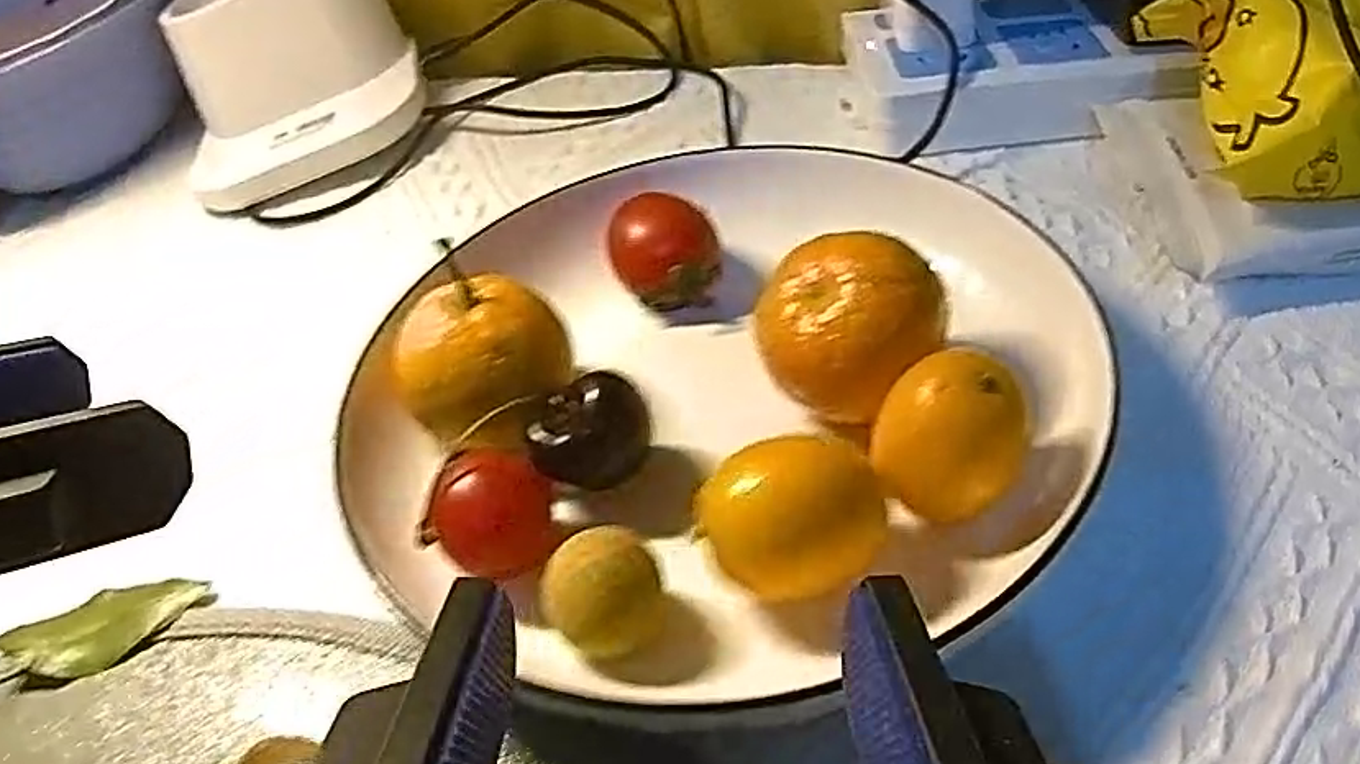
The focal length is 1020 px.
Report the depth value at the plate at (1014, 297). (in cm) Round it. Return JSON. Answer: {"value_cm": 24}
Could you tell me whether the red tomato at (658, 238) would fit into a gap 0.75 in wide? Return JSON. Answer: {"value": false}
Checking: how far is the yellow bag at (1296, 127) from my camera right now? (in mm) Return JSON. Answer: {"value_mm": 234}
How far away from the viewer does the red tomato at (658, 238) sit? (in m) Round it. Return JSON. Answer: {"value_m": 0.27}
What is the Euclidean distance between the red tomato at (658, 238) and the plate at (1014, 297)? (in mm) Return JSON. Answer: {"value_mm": 93}
